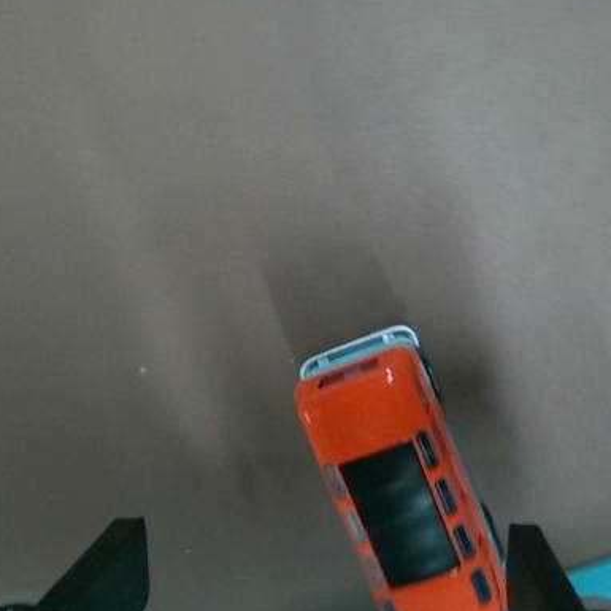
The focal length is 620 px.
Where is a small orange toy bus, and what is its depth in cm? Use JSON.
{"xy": [367, 399], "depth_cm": 20.7}
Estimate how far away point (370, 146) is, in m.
0.248
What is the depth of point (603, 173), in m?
0.243
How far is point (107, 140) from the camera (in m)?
0.255
